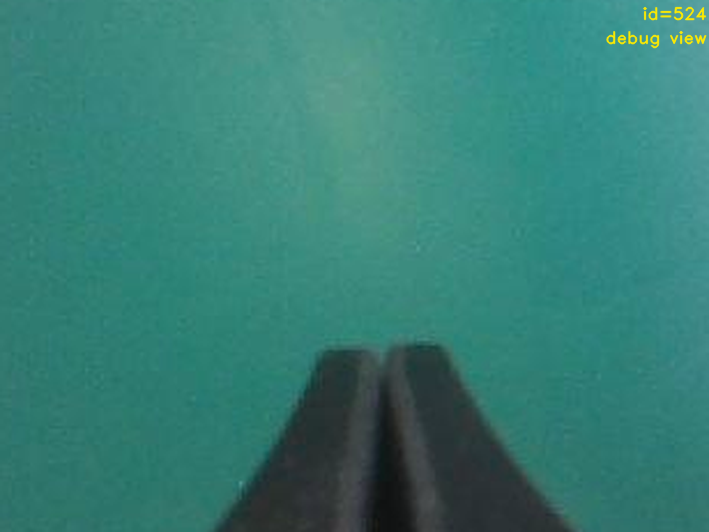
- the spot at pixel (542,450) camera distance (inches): 13.6
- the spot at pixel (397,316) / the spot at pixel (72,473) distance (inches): 5.3
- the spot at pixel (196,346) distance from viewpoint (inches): 16.1
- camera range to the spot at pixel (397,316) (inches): 14.8
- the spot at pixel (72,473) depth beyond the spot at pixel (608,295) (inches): 2.8
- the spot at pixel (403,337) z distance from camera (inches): 14.7
